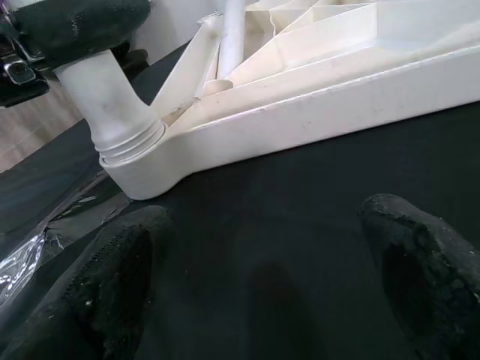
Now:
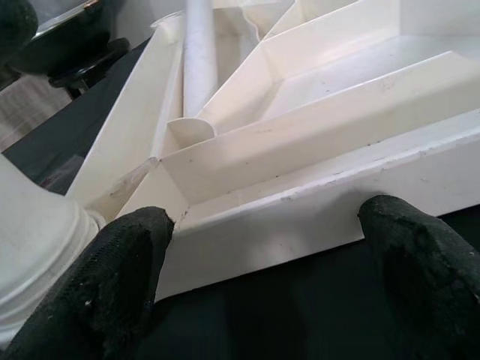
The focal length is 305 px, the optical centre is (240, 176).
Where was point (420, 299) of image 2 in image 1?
on the gripper
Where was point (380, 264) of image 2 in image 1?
on the gripper
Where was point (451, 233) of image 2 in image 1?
on the gripper
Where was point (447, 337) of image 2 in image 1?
on the gripper
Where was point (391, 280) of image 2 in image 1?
on the gripper
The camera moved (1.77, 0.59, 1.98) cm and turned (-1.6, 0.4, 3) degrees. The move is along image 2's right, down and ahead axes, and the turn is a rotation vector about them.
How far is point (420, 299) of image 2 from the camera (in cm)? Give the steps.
Match in image 1: it moves with the camera, so can't triangulate
Estimated depth ≈ 6.8 cm
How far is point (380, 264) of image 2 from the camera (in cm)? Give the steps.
Match in image 1: it moves with the camera, so can't triangulate
Estimated depth ≈ 8.3 cm
